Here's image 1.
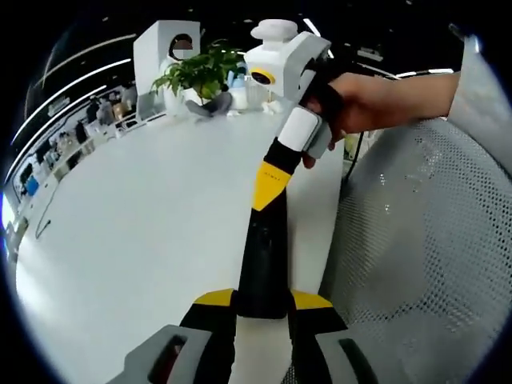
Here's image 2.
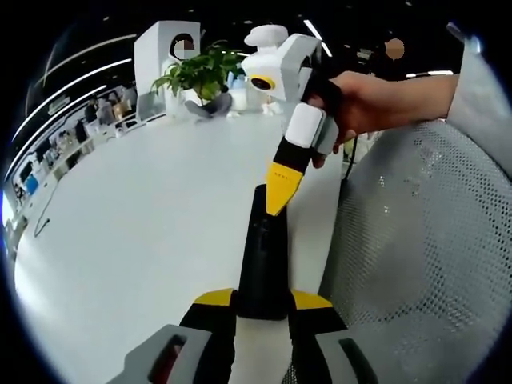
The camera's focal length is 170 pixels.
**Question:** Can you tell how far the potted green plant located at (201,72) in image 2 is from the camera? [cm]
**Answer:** 43.7

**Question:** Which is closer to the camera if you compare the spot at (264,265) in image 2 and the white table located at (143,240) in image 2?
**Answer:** spot at (264,265) in image 2

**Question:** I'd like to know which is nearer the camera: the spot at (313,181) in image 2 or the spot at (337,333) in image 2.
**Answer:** spot at (337,333) in image 2

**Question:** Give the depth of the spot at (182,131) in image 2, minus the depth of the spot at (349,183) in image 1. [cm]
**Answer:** 22.2

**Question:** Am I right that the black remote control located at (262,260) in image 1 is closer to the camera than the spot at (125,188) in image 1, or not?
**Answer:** yes

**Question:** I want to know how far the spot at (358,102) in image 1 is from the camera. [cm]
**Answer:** 11.8

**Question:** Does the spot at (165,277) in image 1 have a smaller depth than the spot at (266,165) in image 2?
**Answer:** yes

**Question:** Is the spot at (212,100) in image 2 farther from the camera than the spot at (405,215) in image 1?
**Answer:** yes

